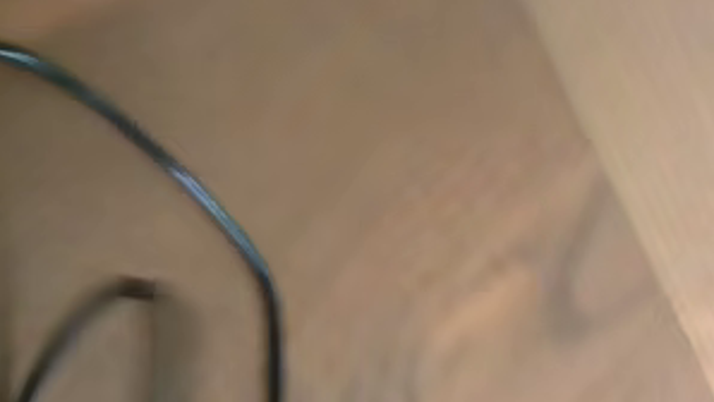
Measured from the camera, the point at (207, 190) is 242 millimetres away.
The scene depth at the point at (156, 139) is 233 millimetres.
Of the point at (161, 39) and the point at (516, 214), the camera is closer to the point at (161, 39).
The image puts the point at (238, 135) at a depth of 255 millimetres.
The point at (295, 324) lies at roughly 256 millimetres from the camera.
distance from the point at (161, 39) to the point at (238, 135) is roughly 39 millimetres
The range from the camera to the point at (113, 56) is 228 millimetres.
